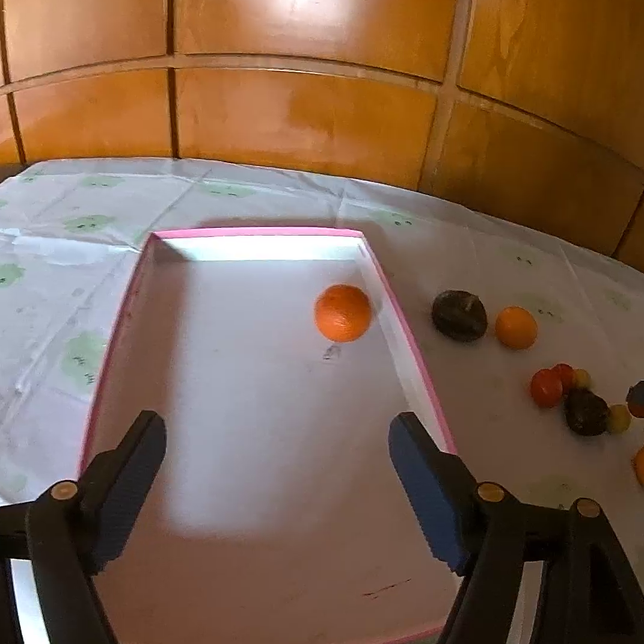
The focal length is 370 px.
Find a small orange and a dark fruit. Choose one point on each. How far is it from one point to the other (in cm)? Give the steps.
Small orange: at (344, 312), depth ≈ 23.3 cm
Dark fruit: at (457, 312), depth ≈ 26.2 cm
Difference in the image plane ≈ 9.7 cm
Depth difference = 26.2 - 23.3 = 2.9 cm
Straight-line distance = √(difference in the image plane² + depth difference²) = √(9.7² + 2.9²) = 10.1 cm
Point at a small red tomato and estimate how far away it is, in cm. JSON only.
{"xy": [544, 386], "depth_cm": 22.0}
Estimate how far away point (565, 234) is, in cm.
43.9
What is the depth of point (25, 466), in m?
0.17
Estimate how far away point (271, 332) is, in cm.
25.8
